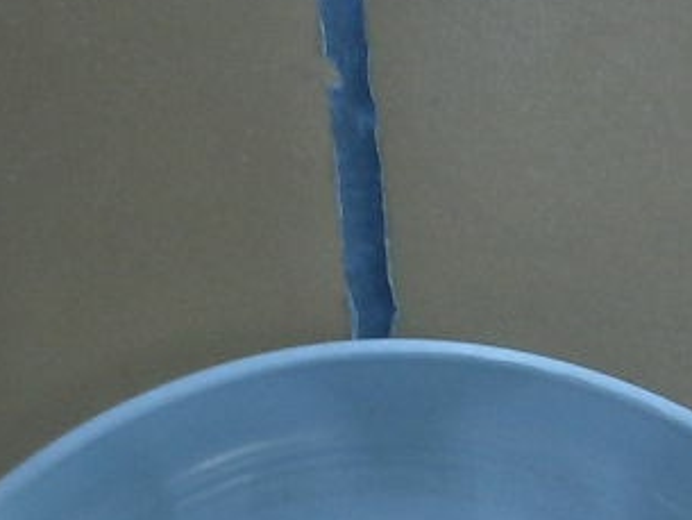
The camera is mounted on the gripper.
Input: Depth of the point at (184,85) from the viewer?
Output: About 9 inches
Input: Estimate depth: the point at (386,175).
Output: About 8 inches
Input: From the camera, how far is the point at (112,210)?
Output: About 8 inches
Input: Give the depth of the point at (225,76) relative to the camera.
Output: About 9 inches
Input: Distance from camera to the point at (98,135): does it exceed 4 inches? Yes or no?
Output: Yes
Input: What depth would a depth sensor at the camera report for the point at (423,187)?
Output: About 8 inches
